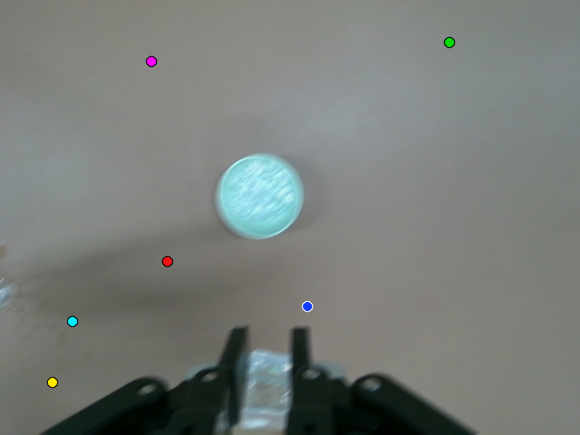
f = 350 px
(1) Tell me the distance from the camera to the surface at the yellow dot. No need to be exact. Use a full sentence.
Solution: From where the picture was taken, the surface at the yellow dot is about 68 cm away.
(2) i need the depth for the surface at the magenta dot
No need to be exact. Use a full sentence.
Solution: Measured from the camera, the surface at the magenta dot is 58 cm away.
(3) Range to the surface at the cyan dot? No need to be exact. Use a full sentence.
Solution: The surface at the cyan dot sits 65 cm from the camera.
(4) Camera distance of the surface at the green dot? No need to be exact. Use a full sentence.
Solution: Measured from the camera, the surface at the green dot is 58 cm away.
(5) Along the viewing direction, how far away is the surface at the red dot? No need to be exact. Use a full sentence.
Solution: The surface at the red dot sits 64 cm from the camera.
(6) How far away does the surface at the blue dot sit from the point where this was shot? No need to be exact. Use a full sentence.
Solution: Seen from the camera, the surface at the blue dot lies at a depth of 65 cm.
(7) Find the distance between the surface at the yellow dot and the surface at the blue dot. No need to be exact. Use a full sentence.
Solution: The surface at the yellow dot and the surface at the blue dot are 52 cm apart.
